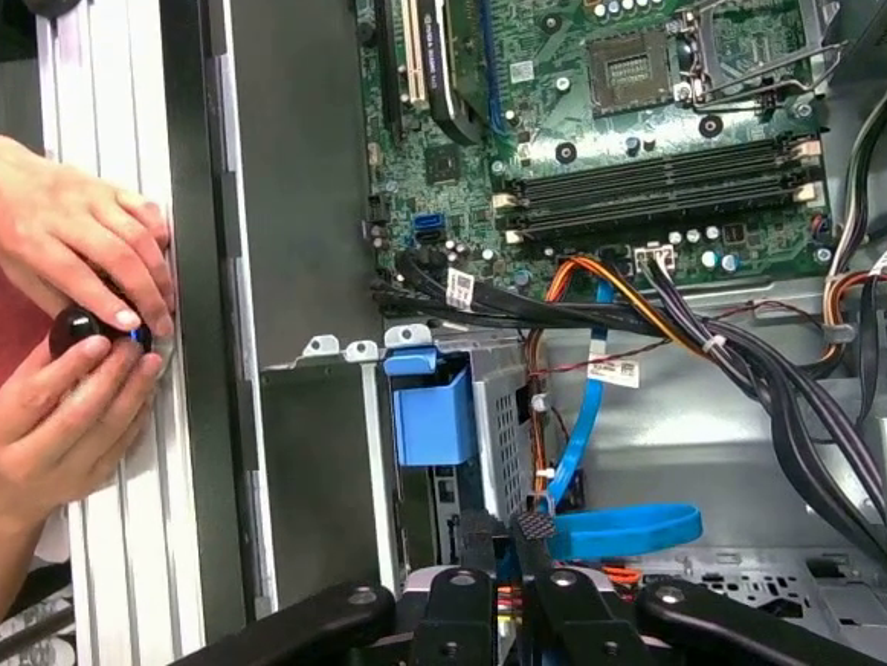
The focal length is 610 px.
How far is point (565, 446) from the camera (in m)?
0.28
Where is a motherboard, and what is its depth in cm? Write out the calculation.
Location: (577, 92)
Edge pixels: (366, 118), (816, 97)
Apparent span = sqrt((816 - 366)^2 + (118 - 97)^2) = 450 px
Actual span: about 24.7 cm
Depth = focal length * actual span / apparent span = 610 * 24.7 / 450 = 33.5 cm
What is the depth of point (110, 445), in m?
0.41
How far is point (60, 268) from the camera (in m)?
0.38
